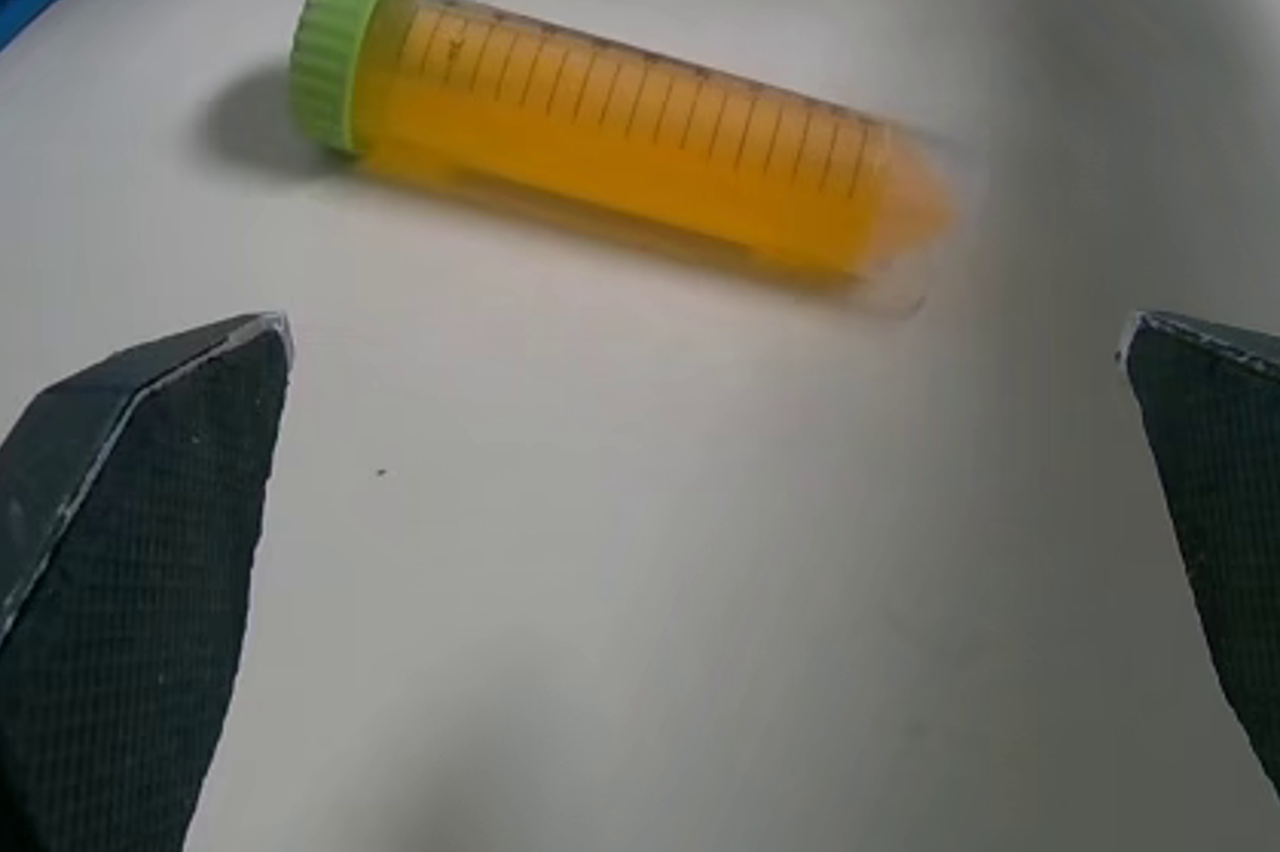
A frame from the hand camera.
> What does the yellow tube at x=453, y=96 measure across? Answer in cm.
approx. 3.2 cm
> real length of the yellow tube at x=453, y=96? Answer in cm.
approx. 11.0 cm
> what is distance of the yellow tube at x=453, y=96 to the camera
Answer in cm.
approx. 20.0 cm
